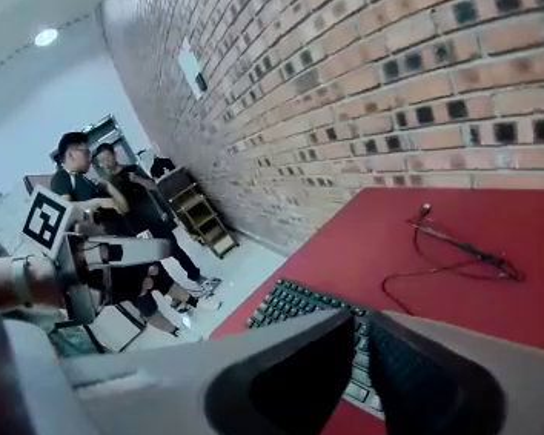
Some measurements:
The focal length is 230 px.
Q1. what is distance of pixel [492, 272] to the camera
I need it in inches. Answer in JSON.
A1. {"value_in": 9}

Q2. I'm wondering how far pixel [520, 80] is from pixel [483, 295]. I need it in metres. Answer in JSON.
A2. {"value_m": 0.38}

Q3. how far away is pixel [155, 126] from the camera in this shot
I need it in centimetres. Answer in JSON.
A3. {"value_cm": 371}

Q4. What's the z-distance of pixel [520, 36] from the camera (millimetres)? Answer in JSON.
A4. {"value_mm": 161}

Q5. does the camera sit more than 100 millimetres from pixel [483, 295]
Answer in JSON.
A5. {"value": true}

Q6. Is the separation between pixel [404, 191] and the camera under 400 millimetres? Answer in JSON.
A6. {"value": false}

